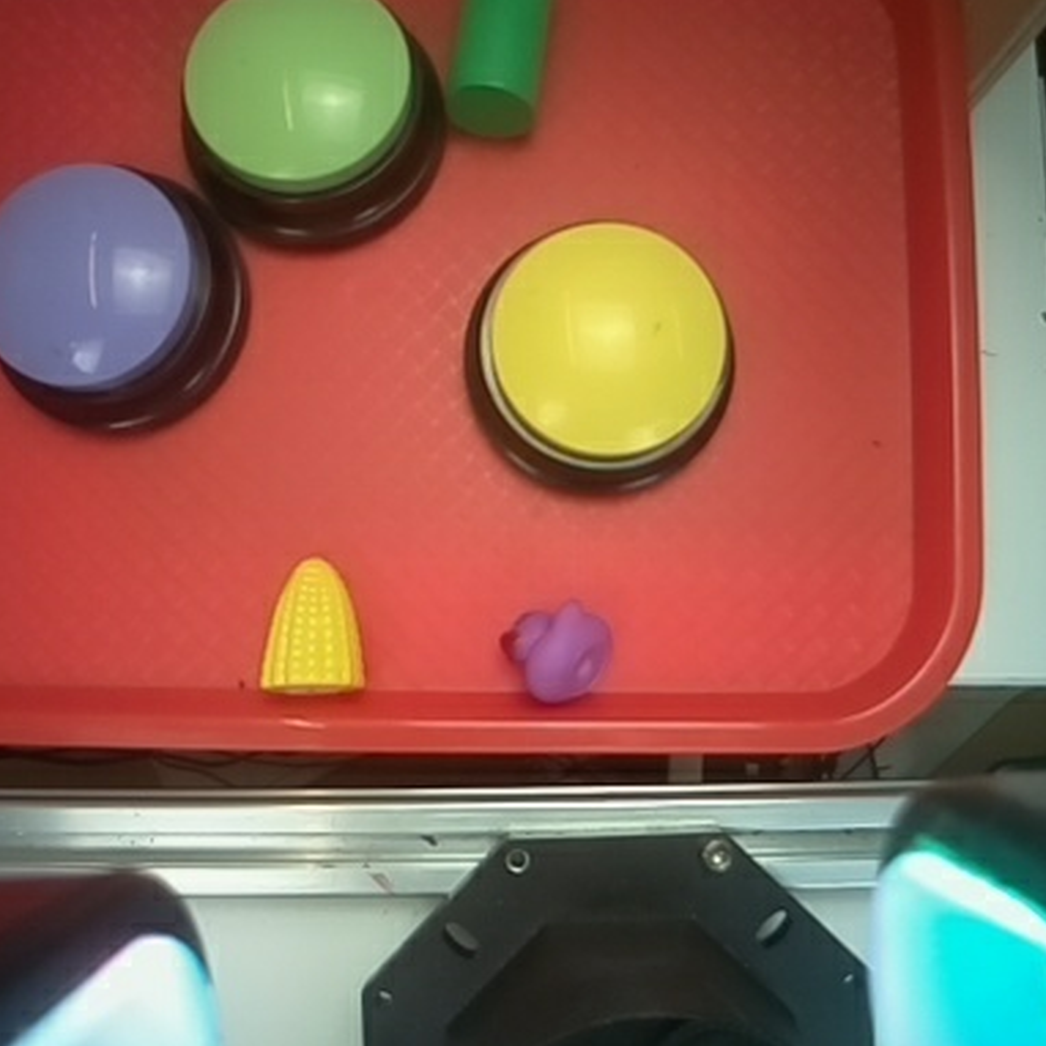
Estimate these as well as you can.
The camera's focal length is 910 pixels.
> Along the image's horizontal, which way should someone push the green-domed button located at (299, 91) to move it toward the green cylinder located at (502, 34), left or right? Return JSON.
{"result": "right"}
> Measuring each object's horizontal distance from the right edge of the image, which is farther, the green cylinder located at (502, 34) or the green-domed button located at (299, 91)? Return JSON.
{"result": "the green-domed button"}
